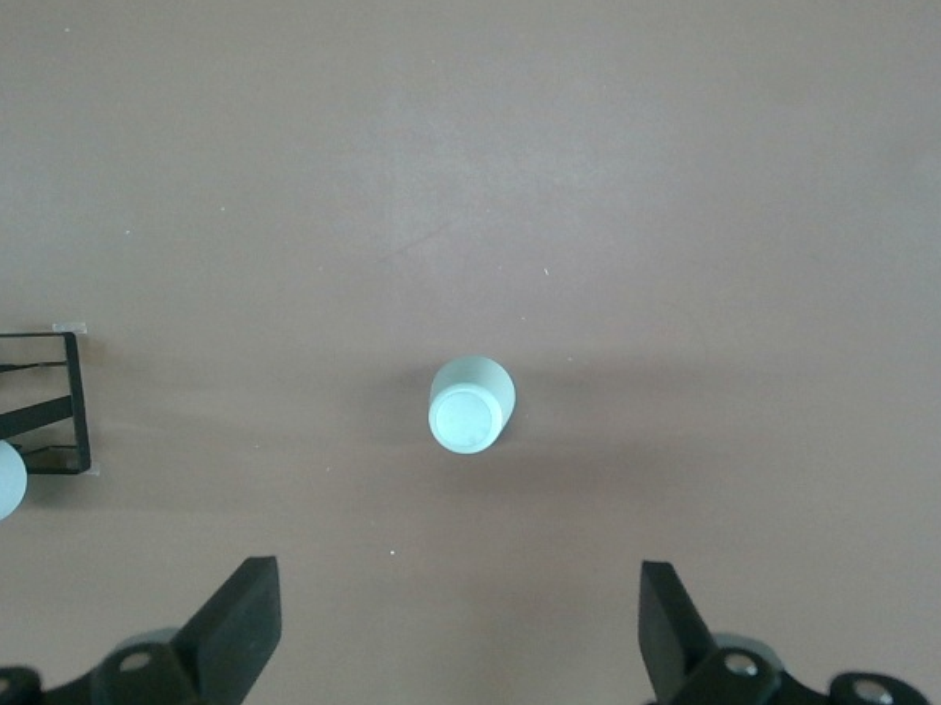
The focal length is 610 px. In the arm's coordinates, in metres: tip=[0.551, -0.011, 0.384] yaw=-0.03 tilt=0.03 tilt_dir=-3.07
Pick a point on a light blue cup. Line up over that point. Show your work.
Light blue cup: pixel (473, 397)
Where the gripper would land: (501, 372)
Gap right in the image ~ -0.020 m
Gap up in the image ~ -0.009 m
Image right, in the arm's axes = (cos(yaw), sin(yaw)) = (cos(-0.03), sin(-0.03)) = (1.000, -0.030)
Image up, in the arm's axes = (-sin(yaw), cos(yaw)) = (0.030, 1.000)
Move = gap right * image right + gap up * image up = -0.020 * (1.000, -0.030) + (-0.009) * (0.030, 1.000) = (-0.020, -0.008) m
New position = tip + move = (0.551, -0.011) + (-0.020, -0.008) = (0.531, -0.019) m
Distance to move = sqrt((-0.020)**2 + (-0.008)**2) = 0.022 m
Lined up already (within 0.02 m)? 0.022 >= 0.02, so no
